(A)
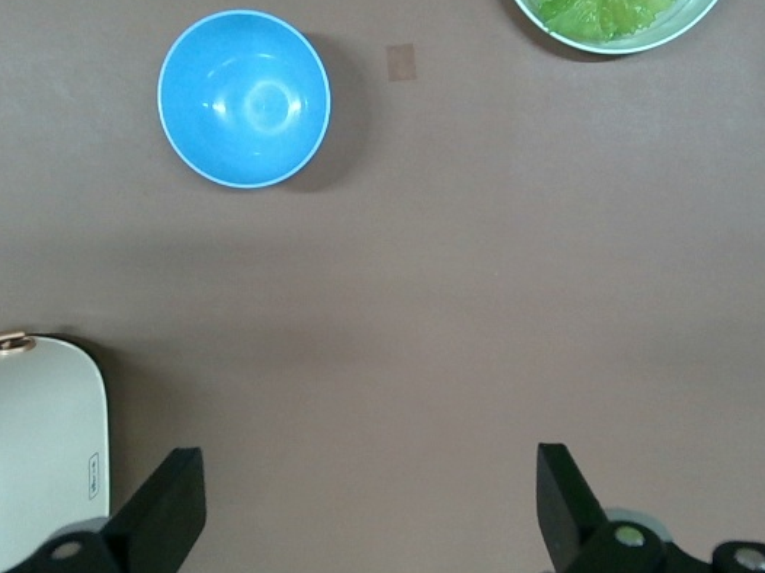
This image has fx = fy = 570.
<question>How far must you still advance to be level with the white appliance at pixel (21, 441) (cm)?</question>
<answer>Approx. 23.6 centimeters.</answer>
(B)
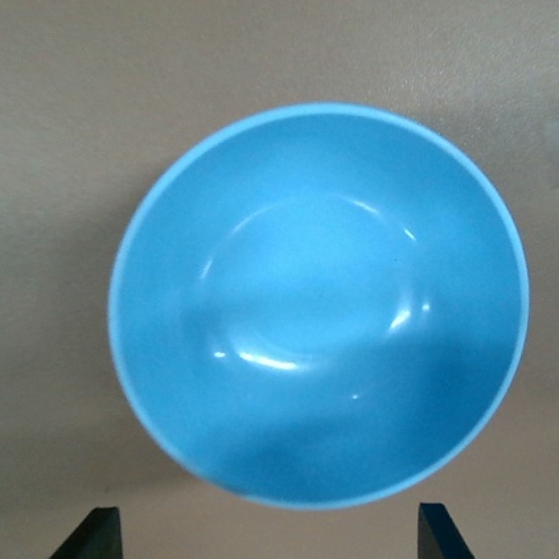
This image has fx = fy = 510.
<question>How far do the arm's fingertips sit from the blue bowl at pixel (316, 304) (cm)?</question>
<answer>Approx. 8.1 centimeters.</answer>
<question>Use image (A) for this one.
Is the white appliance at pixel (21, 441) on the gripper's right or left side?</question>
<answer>Left.</answer>
